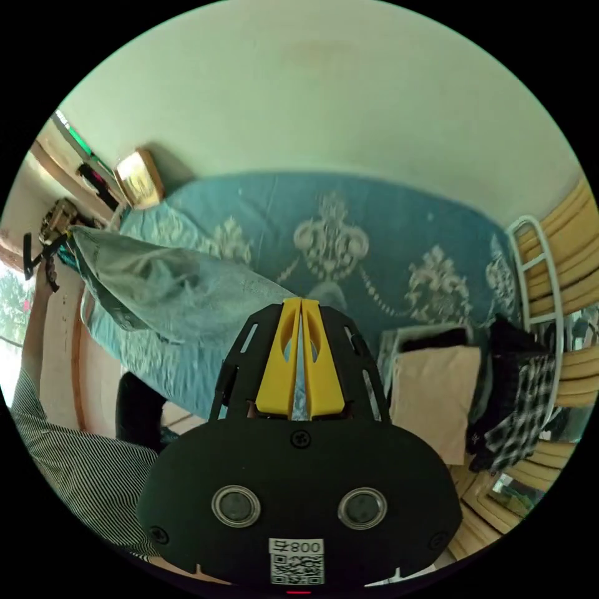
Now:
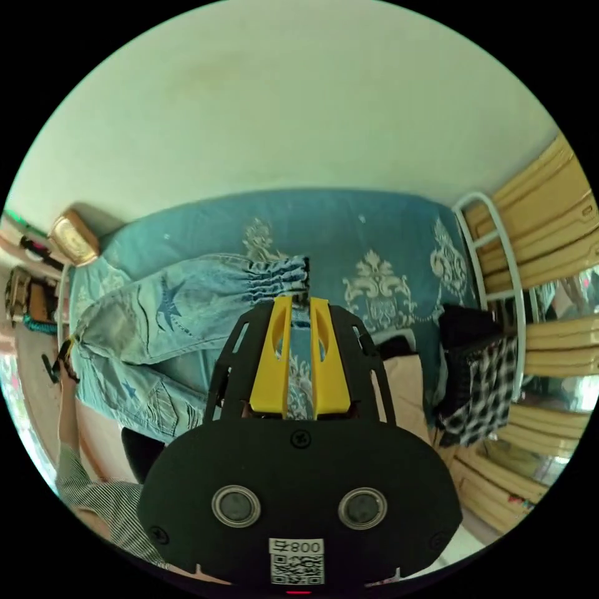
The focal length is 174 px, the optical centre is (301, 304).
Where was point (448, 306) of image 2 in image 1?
[500, 316]
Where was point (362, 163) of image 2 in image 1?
[435, 168]
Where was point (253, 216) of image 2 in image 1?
[331, 189]
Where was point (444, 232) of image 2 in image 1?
[499, 248]
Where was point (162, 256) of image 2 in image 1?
[232, 207]
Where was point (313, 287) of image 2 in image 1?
[381, 264]
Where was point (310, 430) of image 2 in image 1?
on the gripper
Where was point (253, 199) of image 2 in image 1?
[331, 178]
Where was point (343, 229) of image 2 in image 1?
[413, 221]
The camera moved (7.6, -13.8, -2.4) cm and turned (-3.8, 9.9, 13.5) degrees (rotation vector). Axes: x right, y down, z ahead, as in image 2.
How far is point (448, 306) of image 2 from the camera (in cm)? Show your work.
Match in image 1: (500, 316)
Lens distortion: too large to triangulate
Depth ≈ 46.8 cm
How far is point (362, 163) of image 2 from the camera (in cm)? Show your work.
Match in image 1: (435, 168)
Lens distortion: too large to triangulate
Depth ≈ 45.5 cm
